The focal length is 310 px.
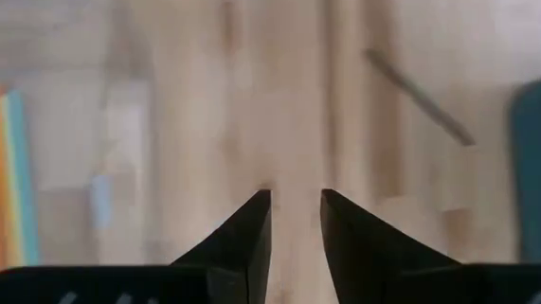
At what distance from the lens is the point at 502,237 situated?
35.4 cm

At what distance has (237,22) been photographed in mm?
307

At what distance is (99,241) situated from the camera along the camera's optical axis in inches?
11.09

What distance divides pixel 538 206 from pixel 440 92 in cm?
18.2

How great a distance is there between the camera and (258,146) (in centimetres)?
30.8

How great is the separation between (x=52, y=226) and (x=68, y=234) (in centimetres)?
1.5

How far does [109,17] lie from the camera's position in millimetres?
287

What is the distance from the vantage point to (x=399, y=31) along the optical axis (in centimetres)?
33.7

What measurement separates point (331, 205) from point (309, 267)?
248mm

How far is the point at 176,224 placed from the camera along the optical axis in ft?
0.962

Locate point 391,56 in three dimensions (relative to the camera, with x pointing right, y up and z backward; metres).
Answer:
(0.133, 0.105, -0.334)

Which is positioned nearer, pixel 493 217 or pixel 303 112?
pixel 303 112

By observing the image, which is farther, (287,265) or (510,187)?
(510,187)

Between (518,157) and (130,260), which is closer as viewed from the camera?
(130,260)

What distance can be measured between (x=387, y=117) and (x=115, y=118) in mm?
275

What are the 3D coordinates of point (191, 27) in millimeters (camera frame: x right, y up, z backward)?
(-77, 122, -300)

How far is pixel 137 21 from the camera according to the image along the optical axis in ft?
0.956

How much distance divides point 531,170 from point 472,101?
107mm

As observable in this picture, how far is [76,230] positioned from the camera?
10.97 inches

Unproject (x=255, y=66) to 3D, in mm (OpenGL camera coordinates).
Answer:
(-15, 86, -309)

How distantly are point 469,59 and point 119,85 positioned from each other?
378 millimetres
